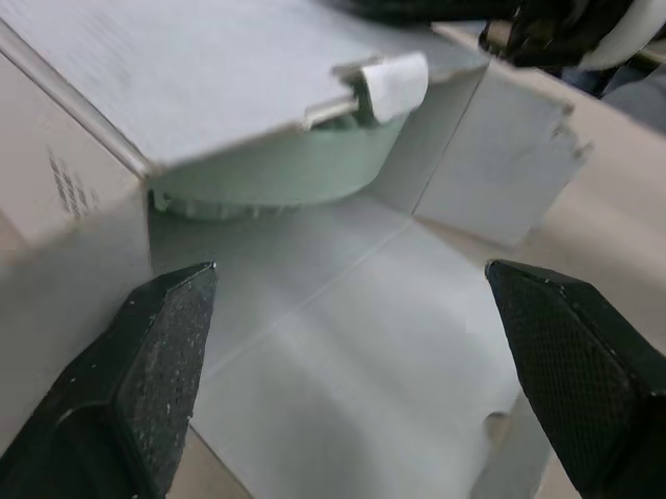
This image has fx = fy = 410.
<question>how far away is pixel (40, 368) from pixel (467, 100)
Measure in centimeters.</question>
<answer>My estimate is 16.7 cm.</answer>
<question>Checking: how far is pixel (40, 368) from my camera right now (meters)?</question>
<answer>I'd estimate 0.069 m.</answer>
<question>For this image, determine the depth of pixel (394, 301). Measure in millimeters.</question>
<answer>The camera is 165 mm from pixel (394, 301).</answer>
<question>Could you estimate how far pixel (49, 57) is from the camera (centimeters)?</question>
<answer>8.5 cm or so.</answer>
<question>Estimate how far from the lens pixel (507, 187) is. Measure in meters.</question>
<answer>That's 0.196 m.</answer>
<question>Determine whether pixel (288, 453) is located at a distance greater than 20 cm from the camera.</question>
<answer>No.</answer>
